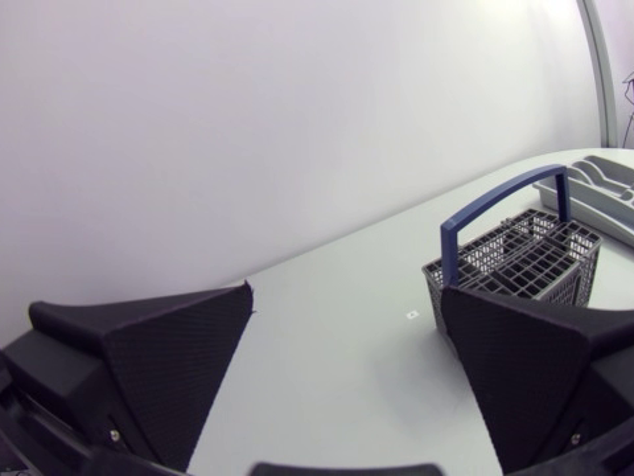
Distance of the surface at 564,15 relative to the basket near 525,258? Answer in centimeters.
Around 126.0cm, point to point.
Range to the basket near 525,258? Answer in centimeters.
That's 30.0cm.
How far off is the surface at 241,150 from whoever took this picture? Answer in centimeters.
It's roughly 69.1cm from the lens.
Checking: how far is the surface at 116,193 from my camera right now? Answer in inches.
26.0in.
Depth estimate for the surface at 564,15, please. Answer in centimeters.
About 64.3cm from the camera.
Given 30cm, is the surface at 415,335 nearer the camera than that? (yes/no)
No
